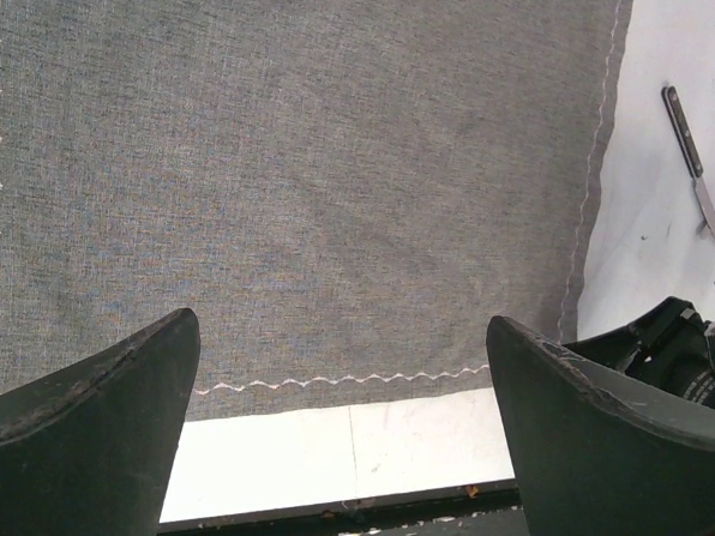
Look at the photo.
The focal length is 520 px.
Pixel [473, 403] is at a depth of 44.6 cm.
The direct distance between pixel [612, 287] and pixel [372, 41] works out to 35.5 cm.
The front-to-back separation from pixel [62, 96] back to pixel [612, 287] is 27.7 cm.
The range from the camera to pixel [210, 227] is 29.9 cm.
